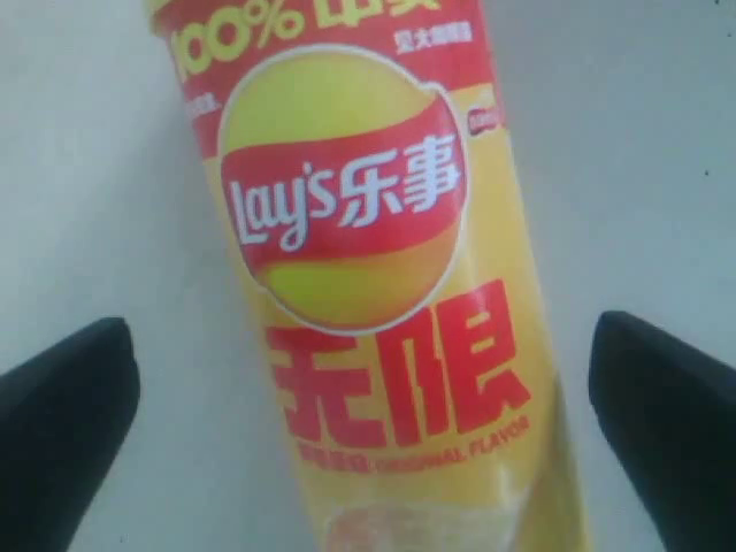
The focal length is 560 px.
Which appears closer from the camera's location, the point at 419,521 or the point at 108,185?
the point at 419,521

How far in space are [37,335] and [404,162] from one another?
123 mm

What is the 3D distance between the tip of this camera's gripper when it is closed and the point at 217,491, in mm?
75

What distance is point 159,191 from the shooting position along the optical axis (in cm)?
15.5

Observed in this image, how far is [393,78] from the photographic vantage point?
0.288 ft

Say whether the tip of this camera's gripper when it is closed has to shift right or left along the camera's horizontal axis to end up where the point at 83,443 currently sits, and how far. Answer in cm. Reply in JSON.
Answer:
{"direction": "left", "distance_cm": 4.8}

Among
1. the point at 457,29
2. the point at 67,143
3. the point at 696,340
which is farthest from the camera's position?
the point at 696,340

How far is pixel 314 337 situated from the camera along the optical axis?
0.323 ft

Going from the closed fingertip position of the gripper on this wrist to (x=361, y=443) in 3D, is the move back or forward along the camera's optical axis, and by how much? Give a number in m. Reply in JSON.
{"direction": "back", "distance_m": 0.019}

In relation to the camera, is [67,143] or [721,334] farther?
[721,334]

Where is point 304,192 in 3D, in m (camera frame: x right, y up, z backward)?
(-0.010, 0.009, -0.091)

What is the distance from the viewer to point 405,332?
9.4 centimetres

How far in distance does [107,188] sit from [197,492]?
90 millimetres

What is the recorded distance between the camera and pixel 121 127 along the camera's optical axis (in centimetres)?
15.3

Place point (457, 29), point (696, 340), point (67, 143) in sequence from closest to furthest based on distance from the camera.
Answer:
1. point (457, 29)
2. point (67, 143)
3. point (696, 340)

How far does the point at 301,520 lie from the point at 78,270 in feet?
0.315

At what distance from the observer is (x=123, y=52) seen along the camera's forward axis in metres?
0.151

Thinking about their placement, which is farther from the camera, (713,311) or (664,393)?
(713,311)

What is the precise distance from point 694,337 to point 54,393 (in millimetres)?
169

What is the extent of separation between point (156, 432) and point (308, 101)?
0.384 ft

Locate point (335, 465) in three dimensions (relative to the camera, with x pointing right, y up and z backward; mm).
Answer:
(-6, -40, -105)

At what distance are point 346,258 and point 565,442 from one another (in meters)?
0.057

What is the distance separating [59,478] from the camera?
8.8 centimetres

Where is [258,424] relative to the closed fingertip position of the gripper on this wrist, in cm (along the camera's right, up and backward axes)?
(-3.3, -1.9, -4.5)

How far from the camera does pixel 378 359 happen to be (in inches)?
3.76

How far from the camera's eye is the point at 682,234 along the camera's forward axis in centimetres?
16.8

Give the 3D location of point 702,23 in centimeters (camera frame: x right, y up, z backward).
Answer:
(9.6, 6.5, -16.2)
